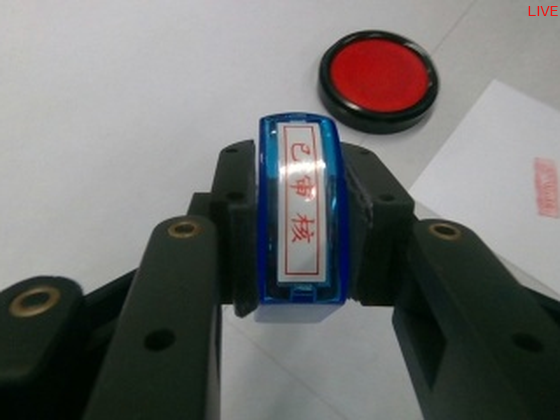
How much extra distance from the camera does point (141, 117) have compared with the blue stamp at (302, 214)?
Roughly 13.1 centimetres.
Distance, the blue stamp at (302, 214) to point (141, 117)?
Roughly 16.6 centimetres.
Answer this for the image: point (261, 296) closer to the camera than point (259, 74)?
Yep.
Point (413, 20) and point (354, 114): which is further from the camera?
Point (413, 20).
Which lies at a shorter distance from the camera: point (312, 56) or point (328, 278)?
Point (328, 278).
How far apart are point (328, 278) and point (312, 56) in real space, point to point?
Roughly 19.0 centimetres.
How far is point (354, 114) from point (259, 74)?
Roughly 6.7 centimetres.
